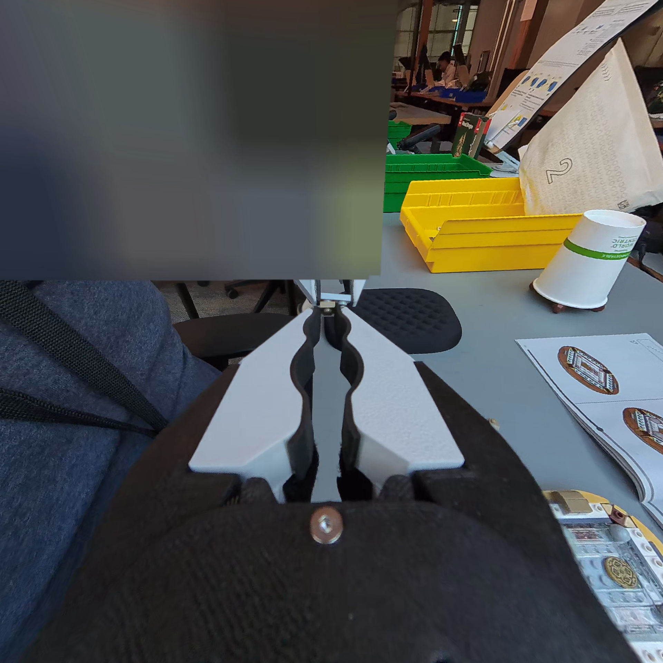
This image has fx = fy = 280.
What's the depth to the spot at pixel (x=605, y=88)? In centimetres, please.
42.8 cm

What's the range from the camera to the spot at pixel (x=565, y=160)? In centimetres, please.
48.0 cm

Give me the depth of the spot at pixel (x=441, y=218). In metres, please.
0.620 m

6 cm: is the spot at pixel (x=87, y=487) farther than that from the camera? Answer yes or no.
yes

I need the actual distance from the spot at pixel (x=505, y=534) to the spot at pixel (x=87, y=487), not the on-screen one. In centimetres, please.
18.0 cm

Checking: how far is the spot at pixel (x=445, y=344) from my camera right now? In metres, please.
0.357 m

